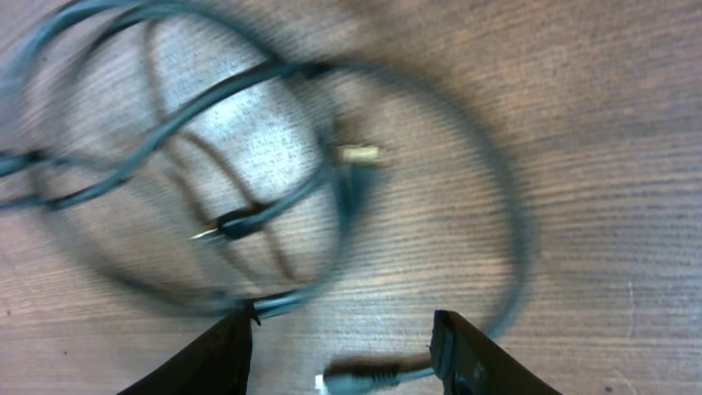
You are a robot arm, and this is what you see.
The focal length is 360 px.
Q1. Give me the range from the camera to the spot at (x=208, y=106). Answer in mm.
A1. About 163 mm.

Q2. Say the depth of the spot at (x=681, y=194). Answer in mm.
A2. About 109 mm.

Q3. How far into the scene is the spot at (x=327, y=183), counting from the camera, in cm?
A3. About 15.2 cm.

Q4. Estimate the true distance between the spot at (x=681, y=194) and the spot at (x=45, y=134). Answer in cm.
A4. About 30.4 cm.

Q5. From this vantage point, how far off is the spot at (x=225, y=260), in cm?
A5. About 18.9 cm.

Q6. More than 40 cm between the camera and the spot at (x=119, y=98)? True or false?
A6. False.

